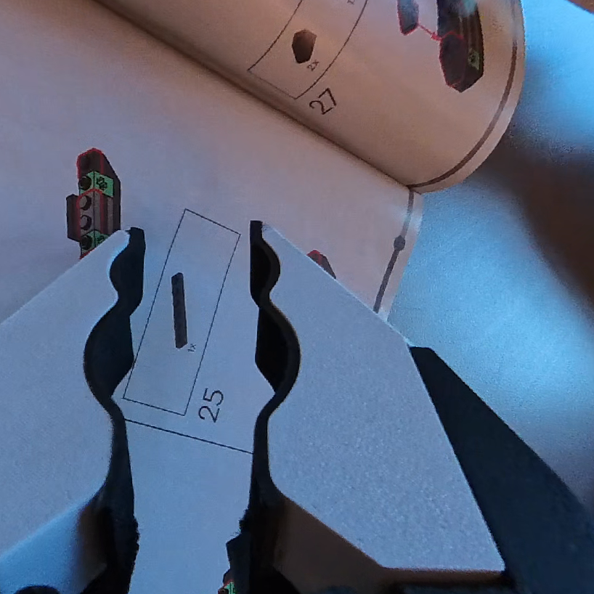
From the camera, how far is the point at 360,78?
170mm

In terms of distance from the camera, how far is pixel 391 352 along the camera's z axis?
98 mm

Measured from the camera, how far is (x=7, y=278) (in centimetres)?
13.1

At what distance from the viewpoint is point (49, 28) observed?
5.26 inches

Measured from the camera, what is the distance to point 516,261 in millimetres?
247

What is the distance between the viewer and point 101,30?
14.1 centimetres

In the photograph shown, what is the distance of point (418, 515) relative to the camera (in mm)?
73
